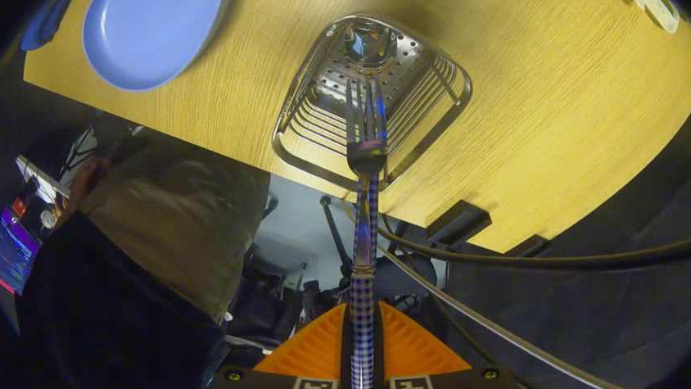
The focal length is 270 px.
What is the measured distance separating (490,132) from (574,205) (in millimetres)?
204

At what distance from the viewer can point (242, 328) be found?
1283mm

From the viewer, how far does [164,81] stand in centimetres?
19.2

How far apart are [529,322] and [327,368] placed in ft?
2.526

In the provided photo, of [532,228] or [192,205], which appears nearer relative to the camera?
[532,228]

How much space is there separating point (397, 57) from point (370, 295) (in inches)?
7.06

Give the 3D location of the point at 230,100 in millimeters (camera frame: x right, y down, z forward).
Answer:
(-114, -106, 231)

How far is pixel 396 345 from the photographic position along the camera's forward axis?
0.287ft

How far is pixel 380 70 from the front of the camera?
0.589ft

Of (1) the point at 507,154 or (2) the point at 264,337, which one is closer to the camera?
(1) the point at 507,154

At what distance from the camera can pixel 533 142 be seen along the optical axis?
21.2cm

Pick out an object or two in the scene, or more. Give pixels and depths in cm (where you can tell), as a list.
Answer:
- worktop (530, 83): 16.7 cm
- plate (157, 11)
- fork (363, 223)
- spoon (370, 46): 16.2 cm
- wire cutlery holder (327, 106)

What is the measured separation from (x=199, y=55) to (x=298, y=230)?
138.9 centimetres

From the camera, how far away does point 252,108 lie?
0.784 ft

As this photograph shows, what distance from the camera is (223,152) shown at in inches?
11.62

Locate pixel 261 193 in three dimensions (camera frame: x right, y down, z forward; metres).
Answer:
(-0.180, -0.003, 0.557)

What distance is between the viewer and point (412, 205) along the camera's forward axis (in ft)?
1.033

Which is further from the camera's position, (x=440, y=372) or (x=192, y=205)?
(x=192, y=205)
